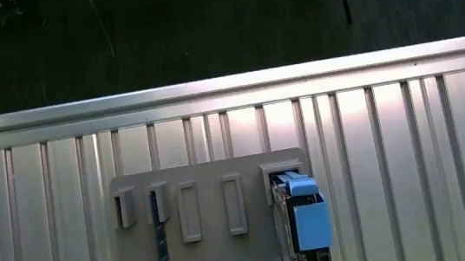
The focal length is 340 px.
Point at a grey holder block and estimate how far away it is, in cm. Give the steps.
Position in the image: (233, 197)
Edge pixels: (230, 174), (238, 234)
Span in the image = √((238 - 230)² + (234 - 174)²) = 61 px
True span ≈ 6.0 cm
Distance from the camera = focal length · true span / span in the image = 340 · 6.0 / 61 = 33.4 cm
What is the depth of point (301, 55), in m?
1.166
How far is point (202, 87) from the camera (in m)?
0.371
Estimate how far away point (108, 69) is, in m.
1.180
